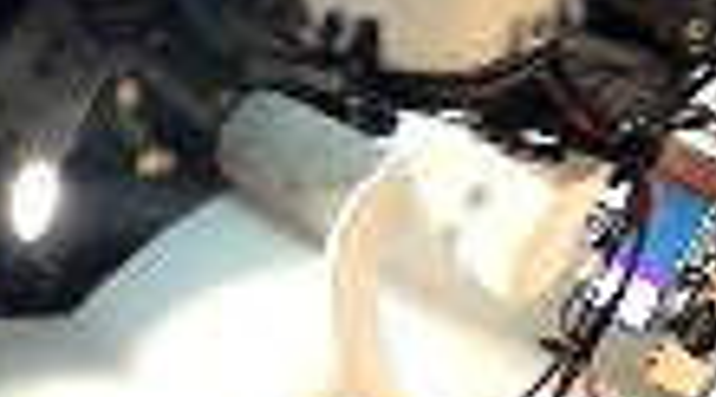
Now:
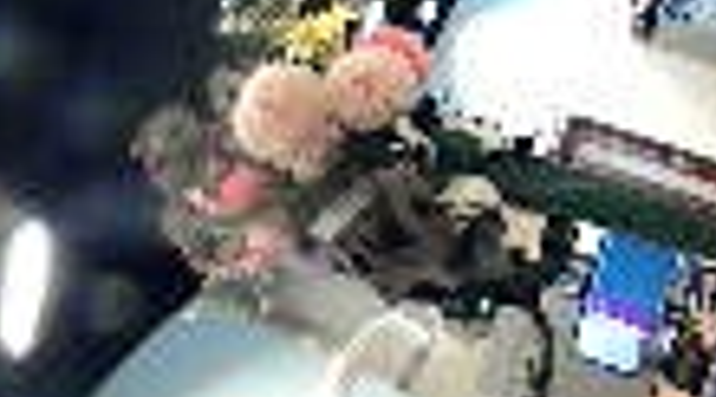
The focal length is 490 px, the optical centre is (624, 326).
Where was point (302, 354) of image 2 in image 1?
[321, 268]
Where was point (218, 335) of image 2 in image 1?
[237, 238]
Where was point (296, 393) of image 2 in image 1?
[306, 306]
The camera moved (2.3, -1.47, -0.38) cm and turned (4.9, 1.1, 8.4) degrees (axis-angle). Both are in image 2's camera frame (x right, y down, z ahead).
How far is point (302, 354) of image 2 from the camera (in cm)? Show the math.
Match in image 1: (321, 268)
Lens distortion: too large to triangulate
Depth ≈ 246.1 cm
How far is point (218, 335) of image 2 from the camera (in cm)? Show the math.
Match in image 1: (237, 238)
Lens distortion: too large to triangulate
Depth ≈ 236.9 cm
